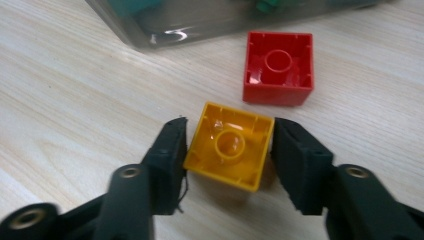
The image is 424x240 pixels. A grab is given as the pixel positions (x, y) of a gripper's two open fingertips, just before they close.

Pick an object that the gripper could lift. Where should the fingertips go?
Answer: [[223, 74], [325, 81]]

